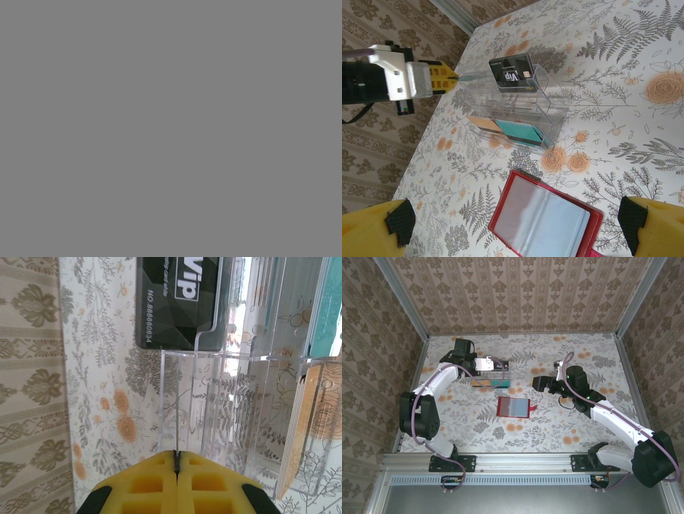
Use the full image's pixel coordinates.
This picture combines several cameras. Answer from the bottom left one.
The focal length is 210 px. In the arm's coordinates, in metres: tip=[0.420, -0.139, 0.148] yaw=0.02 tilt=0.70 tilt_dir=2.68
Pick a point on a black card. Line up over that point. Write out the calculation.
Black card: pixel (179, 302)
Where the gripper would land: (257, 404)
Error right in the picture ~ -0.015 m
Error up in the picture ~ 0.075 m
Picture right, in the arm's axes = (cos(yaw), sin(yaw)) = (cos(0.02), sin(0.02)) = (1.000, 0.020)
Picture up, in the arm's axes = (-sin(yaw), cos(yaw)) = (-0.020, 1.000)
Move = error right * picture right + error up * picture up = -0.015 * (1.000, 0.020) + 0.075 * (-0.020, 1.000) = (-0.017, 0.075) m
Goal = tip + move = (0.420, -0.139) + (-0.017, 0.075) = (0.403, -0.064) m
Distance to move = sqrt((-0.017)**2 + 0.075**2) = 0.077 m
Lined up already (within 0.02 m)? 0.077 >= 0.02, so no
